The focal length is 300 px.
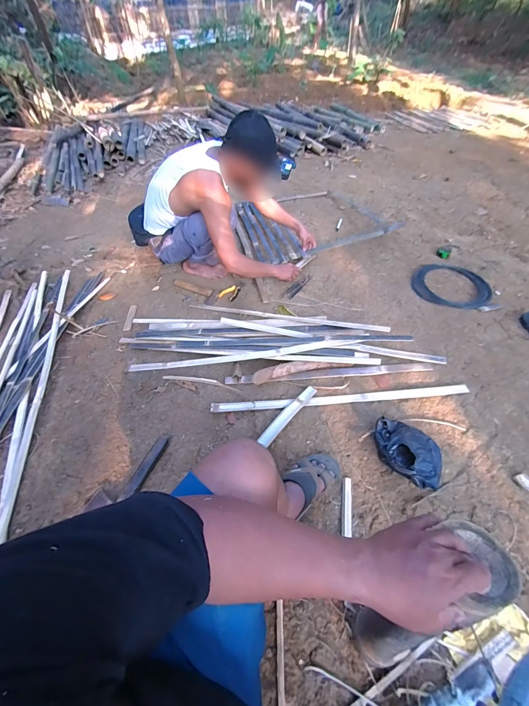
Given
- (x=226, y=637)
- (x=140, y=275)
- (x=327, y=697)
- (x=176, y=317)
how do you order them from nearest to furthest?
1. (x=226, y=637)
2. (x=327, y=697)
3. (x=176, y=317)
4. (x=140, y=275)

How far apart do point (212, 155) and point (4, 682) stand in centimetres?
148.1

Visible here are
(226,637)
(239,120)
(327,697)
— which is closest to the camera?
(226,637)

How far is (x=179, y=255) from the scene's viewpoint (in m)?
1.443

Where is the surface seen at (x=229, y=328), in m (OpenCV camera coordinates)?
(-0.150, -0.103, 1.261)

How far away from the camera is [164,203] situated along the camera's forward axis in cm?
125.7

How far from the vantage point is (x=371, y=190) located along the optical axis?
2.409m

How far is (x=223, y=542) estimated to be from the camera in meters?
0.296

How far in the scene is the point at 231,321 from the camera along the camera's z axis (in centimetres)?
127.1

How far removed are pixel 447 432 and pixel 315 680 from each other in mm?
730

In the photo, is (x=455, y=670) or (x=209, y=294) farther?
(x=209, y=294)

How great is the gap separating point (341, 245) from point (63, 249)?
1.720 meters

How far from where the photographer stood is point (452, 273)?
5.034 feet

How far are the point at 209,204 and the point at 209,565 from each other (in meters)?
1.190

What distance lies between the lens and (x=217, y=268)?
1582mm

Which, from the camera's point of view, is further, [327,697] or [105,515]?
[327,697]

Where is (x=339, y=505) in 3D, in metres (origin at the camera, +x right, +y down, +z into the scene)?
(0.207, 0.419, 0.816)

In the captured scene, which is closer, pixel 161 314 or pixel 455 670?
pixel 455 670

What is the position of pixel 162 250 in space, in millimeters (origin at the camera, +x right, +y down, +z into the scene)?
(-484, -487, 1410)

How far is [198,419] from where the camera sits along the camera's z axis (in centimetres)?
99.8

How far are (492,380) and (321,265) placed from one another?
94.7 centimetres

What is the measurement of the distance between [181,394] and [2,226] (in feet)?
6.790

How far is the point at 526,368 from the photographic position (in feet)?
3.696
